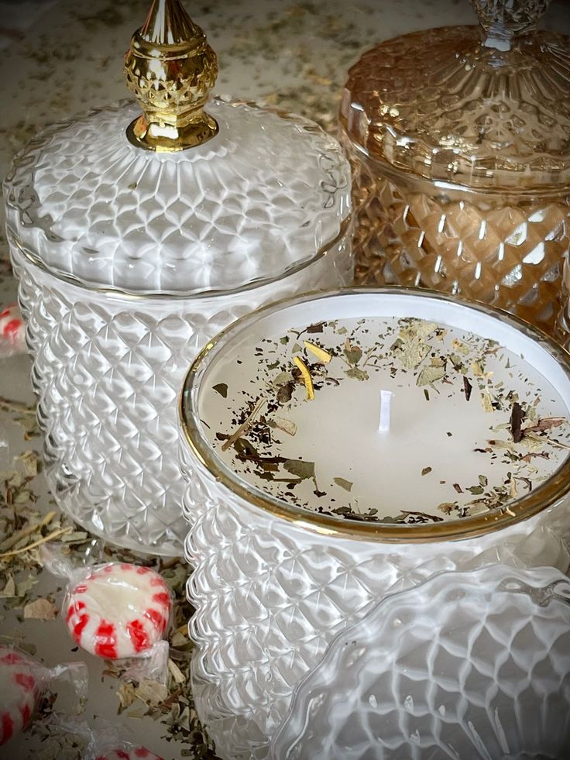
In camera coordinates, the wrapped peppermint candy at column 100, row 738 has a depth of 36.5 cm.
In the real scene, the wrapped peppermint candy at column 100, row 738 and the glass jar body at column 129, row 390 are separated by 8.1 cm, point to point.
Seen from the camera, the glass jar body at column 129, row 390 lies at a depth of 38.5 cm.
The cellophane candy wrapper at column 117, row 612 lies at roughly 37.8 cm from the camera.
Of the surface at column 104, row 437 and the surface at column 482, row 466, the one nearer the lens is the surface at column 482, row 466.
